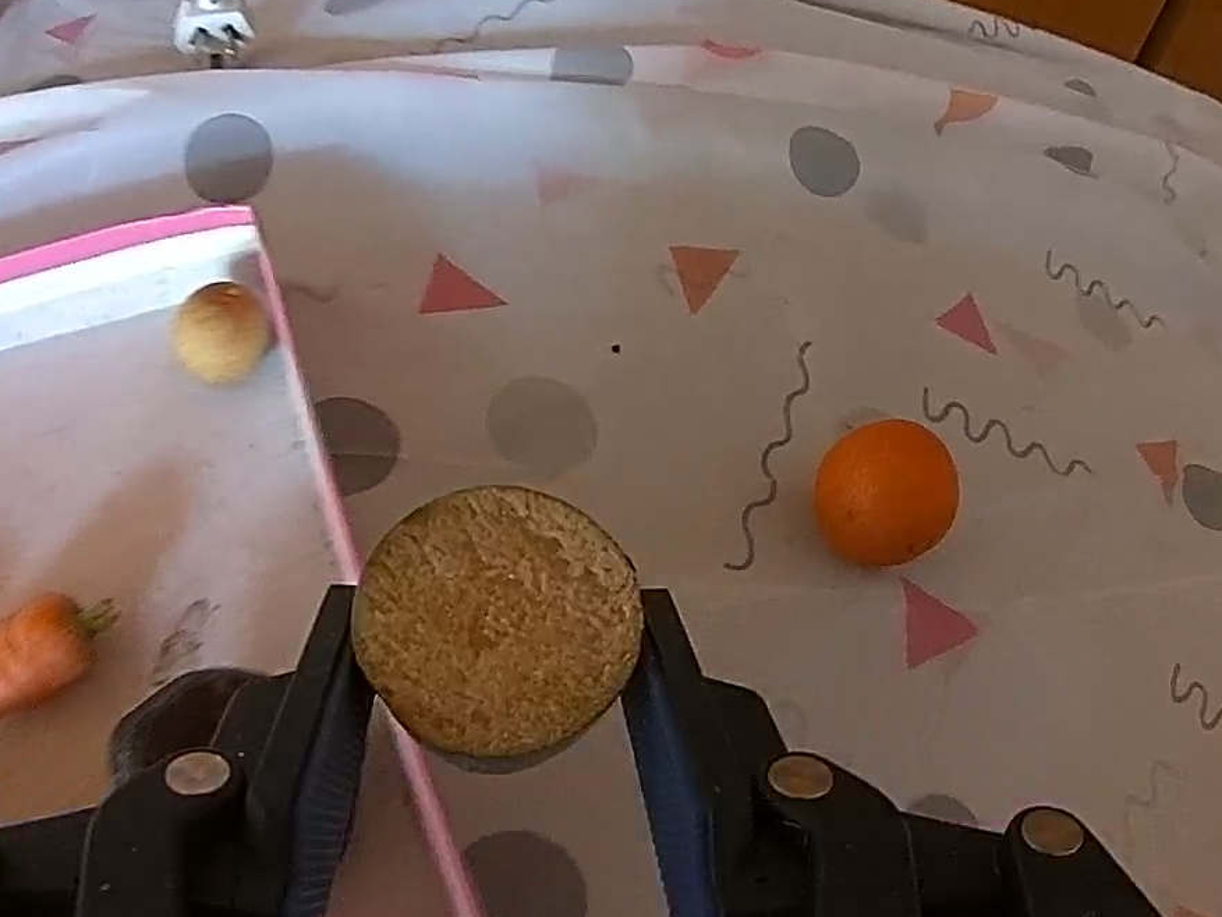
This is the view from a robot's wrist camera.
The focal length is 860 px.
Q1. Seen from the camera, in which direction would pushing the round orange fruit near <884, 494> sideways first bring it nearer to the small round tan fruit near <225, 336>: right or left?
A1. left

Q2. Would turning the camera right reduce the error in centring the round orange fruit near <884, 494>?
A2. yes

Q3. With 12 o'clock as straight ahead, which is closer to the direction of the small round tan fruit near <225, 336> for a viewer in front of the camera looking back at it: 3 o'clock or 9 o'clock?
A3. 3 o'clock

